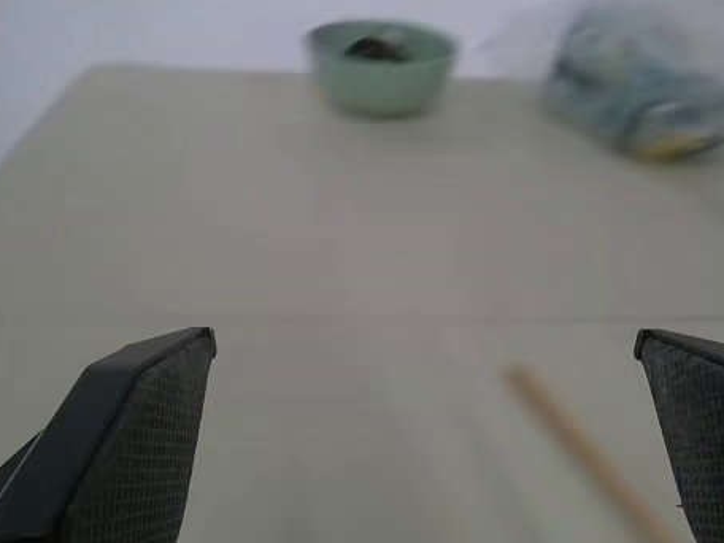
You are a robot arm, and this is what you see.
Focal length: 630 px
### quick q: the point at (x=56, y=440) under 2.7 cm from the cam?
no

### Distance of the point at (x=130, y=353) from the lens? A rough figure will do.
~8 cm

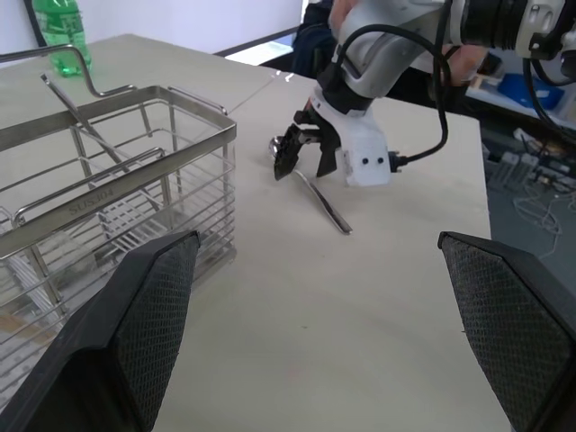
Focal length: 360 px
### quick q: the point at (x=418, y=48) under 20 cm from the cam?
no

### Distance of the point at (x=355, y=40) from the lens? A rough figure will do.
~30 cm

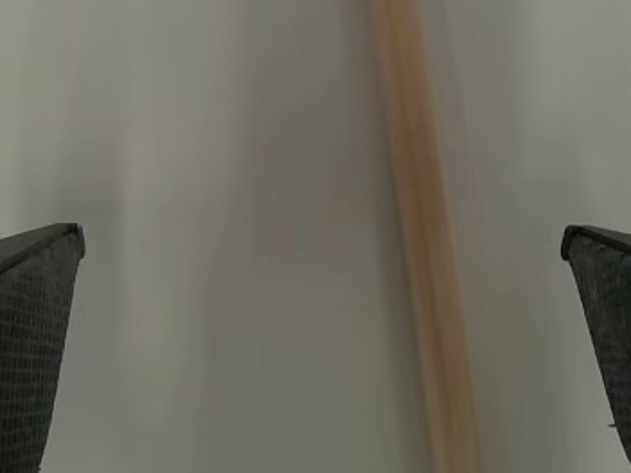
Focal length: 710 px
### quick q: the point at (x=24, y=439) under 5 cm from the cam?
no

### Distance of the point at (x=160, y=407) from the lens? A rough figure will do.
~11 cm

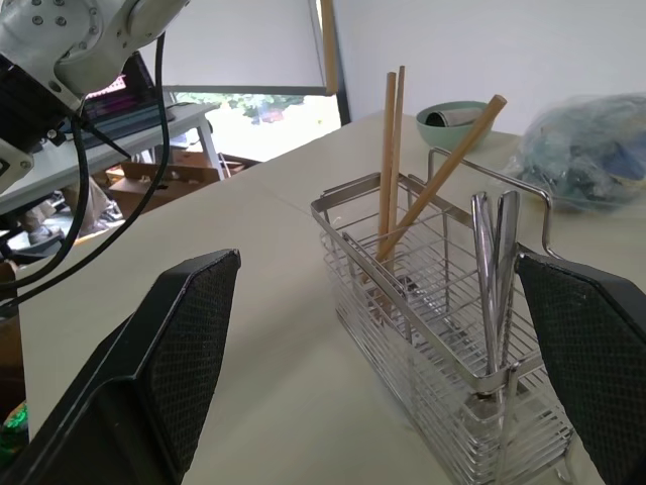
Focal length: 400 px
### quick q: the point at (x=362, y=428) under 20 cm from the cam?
no

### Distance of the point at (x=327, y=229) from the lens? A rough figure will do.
~33 cm

